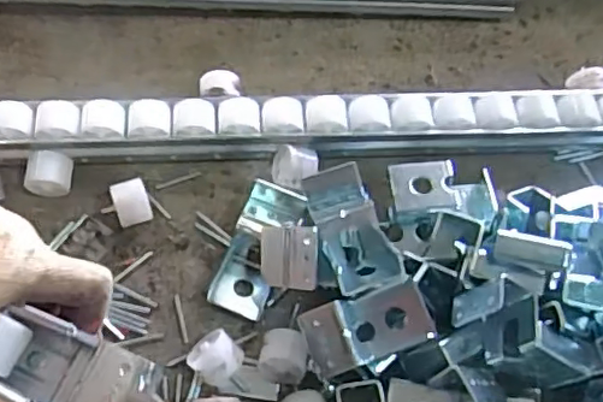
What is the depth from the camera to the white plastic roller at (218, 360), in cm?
49.4
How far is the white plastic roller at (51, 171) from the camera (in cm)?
54.2
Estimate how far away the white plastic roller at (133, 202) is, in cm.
53.5
